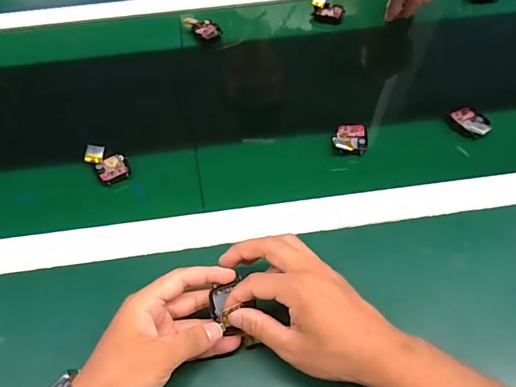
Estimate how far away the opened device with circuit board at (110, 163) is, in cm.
47.5
